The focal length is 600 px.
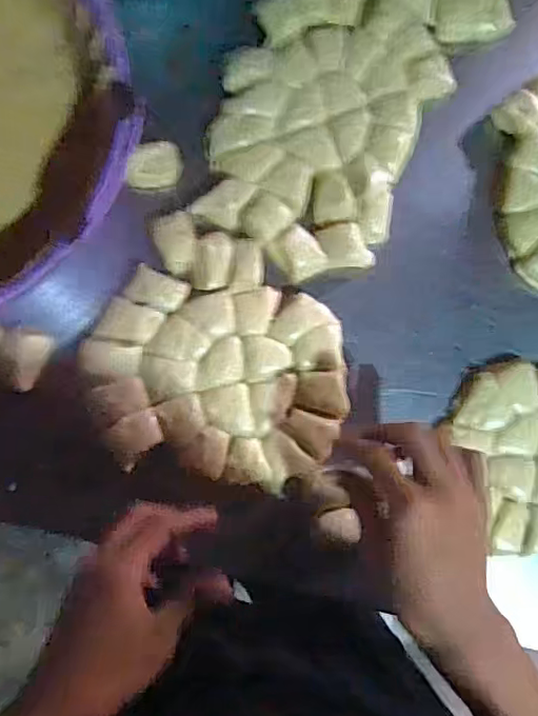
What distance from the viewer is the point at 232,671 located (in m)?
0.406

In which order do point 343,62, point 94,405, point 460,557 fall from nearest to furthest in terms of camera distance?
point 460,557 → point 94,405 → point 343,62

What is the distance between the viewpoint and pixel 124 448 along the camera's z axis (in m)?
0.441

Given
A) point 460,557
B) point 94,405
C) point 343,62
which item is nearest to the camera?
point 460,557

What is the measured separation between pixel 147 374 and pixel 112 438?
2.13 inches

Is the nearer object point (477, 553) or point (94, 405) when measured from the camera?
point (477, 553)

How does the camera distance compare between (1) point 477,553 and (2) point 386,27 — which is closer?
(1) point 477,553

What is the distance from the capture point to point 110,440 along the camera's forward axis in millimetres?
439

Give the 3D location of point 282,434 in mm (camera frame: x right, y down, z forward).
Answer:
(11, 60, 462)

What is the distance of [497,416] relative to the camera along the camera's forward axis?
0.484m

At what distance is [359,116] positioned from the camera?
492 millimetres

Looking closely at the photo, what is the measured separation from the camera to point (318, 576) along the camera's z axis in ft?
1.448

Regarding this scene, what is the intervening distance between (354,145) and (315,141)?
0.104 feet

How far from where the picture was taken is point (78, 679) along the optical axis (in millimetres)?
330

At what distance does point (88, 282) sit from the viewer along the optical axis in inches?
18.17

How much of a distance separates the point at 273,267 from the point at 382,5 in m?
0.244

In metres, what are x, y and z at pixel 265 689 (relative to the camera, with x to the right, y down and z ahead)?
(-0.002, 0.229, 0.400)

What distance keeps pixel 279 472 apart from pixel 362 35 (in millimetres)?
363

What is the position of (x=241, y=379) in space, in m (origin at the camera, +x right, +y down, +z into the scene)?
(-0.021, 0.017, 0.458)

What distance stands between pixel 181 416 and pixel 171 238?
0.444 feet

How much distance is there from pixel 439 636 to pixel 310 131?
38.2cm

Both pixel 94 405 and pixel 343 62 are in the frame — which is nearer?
pixel 94 405

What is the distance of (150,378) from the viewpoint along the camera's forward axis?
17.57 inches
